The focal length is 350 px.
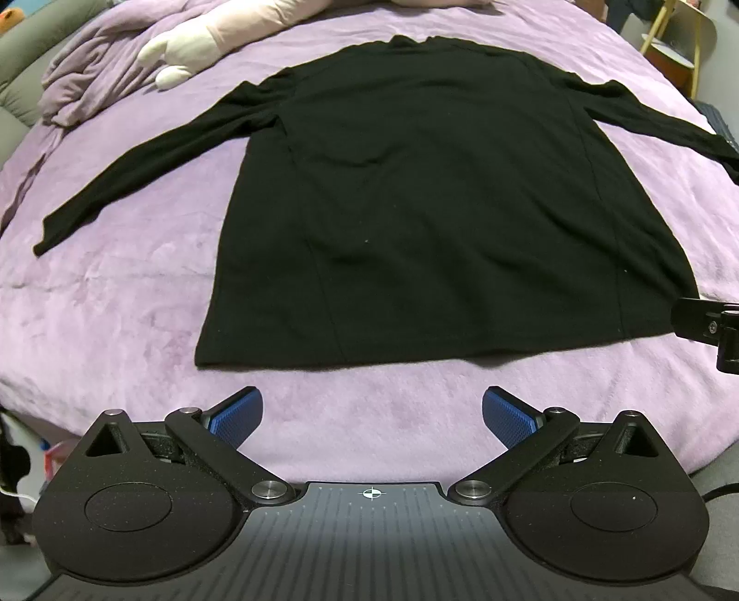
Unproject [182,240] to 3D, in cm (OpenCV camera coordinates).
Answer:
(-19.9, -6.9, 32.1)

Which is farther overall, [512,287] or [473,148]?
[473,148]

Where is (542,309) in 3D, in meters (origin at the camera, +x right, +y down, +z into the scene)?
(0.133, 0.002, 0.247)

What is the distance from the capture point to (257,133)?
0.379m

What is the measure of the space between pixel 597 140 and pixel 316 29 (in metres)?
0.638

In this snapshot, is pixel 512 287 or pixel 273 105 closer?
pixel 512 287

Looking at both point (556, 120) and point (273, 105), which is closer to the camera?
point (556, 120)

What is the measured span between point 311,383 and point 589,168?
0.346 m

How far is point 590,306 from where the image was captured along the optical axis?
24.3 cm

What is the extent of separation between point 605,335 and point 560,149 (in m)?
0.210

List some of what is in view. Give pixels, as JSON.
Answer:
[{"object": "bunched purple blanket", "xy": [87, 88]}]

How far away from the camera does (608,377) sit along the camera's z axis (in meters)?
0.224

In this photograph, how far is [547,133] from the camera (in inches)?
12.64

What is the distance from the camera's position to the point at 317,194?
1.021 ft

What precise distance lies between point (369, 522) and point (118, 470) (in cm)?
5.6

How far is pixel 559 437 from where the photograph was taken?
74 mm

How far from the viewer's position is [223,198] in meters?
0.340

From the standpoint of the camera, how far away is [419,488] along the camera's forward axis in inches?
2.48
